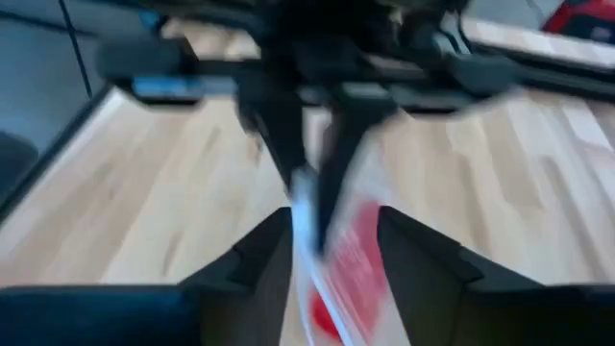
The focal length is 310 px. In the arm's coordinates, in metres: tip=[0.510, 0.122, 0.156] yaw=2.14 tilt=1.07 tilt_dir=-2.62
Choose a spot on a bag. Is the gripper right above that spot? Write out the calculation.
Bag: pixel (307, 216)
Where the gripper would land: (298, 335)
Gap right in the image ≈ -0.007 m, after correcting for the viewing angle (in raw pixels, the point is right of the landing spot)
Gap up in the image ≈ 0.020 m
Image right, in the arm's axes = (cos(yaw), sin(yaw)) = (cos(2.14), sin(2.14)) = (-0.539, 0.842)
Image up, in the arm's axes = (-sin(yaw), cos(yaw)) = (-0.842, -0.539)
Move = gap right · image right + gap up · image up = -0.007 · (-0.539, 0.842) + 0.020 · (-0.842, -0.539) = (-0.013, -0.017) m
Target = tip + move = (0.510, 0.122) + (-0.013, -0.017) = (0.497, 0.105) m
Length of the move = √((-0.013)² + (-0.017)²) = 0.021 m
Lined up (within 0.02 m)? 0.021 ≥ 0.02, so no
